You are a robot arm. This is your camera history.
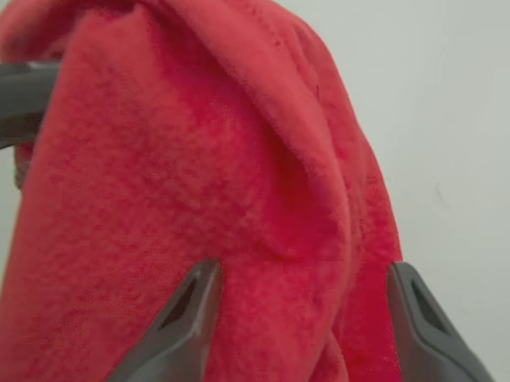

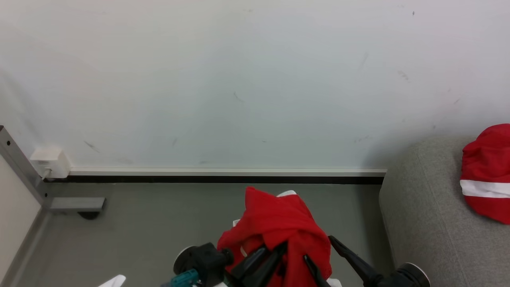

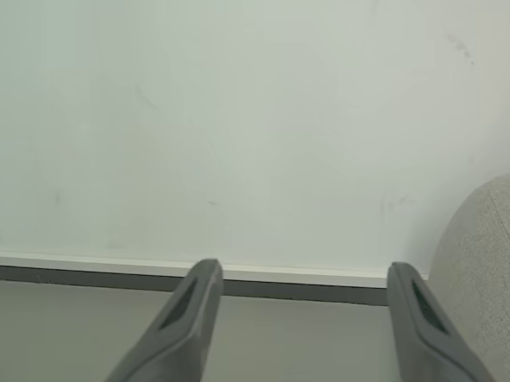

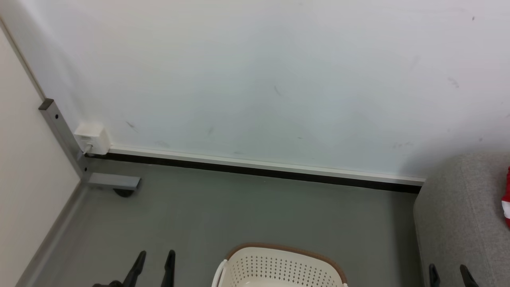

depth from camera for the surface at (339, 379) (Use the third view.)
about 23.2 inches
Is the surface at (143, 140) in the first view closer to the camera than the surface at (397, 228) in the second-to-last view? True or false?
true
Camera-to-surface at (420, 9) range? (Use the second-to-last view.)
about 19.7 inches
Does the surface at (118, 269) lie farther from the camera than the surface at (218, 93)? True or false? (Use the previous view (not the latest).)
true
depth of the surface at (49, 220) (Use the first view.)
about 3.9 inches
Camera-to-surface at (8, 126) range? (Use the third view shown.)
about 28.5 inches
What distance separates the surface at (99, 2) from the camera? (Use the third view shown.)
about 23.4 inches
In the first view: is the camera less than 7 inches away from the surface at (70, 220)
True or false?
true
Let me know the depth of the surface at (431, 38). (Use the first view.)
about 22.2 inches
